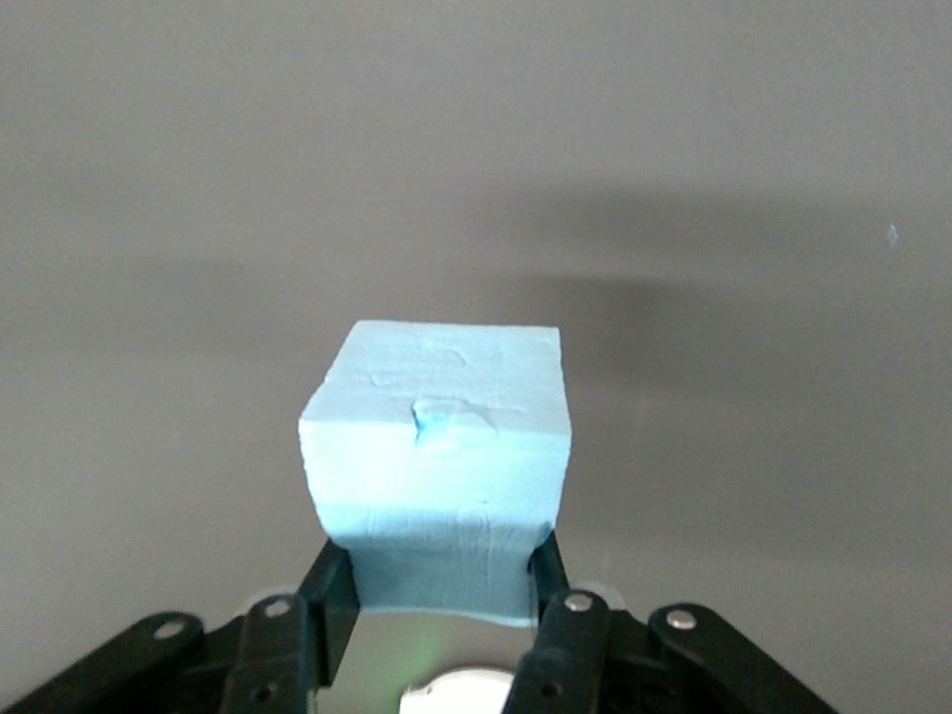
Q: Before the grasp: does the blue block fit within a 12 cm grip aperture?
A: Yes.
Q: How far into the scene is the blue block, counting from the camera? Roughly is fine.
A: Estimated at 13 cm.
